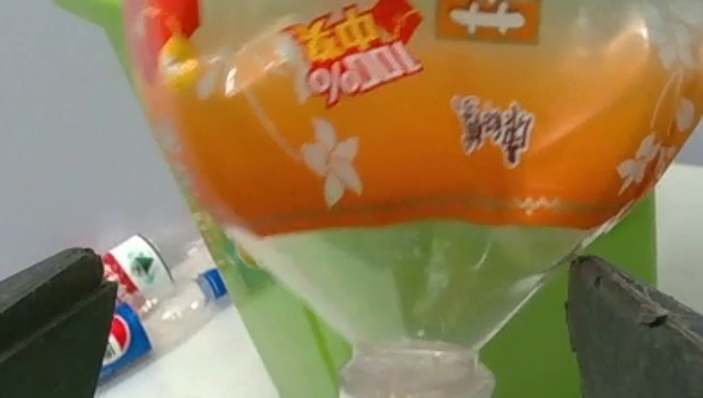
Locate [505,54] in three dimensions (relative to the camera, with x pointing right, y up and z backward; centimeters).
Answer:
(2.4, 2.2, -12.0)

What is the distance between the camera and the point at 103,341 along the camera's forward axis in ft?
0.487

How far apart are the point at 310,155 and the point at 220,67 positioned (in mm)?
19

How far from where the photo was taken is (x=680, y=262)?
0.679 metres

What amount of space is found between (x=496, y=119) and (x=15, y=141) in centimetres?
71.1

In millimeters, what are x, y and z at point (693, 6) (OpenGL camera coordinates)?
(57, 32, -128)

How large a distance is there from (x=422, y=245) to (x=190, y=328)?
684 mm

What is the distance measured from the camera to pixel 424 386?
13.5 cm

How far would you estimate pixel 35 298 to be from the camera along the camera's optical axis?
0.384 ft

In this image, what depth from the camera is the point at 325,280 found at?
128 mm

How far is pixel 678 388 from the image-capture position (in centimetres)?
9.6

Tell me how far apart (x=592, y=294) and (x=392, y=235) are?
0.039m

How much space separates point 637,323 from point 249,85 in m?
0.066

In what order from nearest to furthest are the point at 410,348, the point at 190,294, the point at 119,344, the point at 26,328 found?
1. the point at 26,328
2. the point at 410,348
3. the point at 119,344
4. the point at 190,294

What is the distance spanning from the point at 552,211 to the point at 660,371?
1.21 inches

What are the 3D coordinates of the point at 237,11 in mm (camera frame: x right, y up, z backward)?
(-17, 28, -116)

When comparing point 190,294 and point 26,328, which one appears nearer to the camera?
point 26,328

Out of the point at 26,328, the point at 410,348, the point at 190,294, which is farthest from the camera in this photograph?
the point at 190,294

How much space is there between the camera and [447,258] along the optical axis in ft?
0.408

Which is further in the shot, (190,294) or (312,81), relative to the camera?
(190,294)

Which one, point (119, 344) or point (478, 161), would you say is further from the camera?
point (119, 344)

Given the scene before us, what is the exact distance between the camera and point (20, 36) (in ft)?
2.399

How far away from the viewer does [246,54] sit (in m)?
0.115
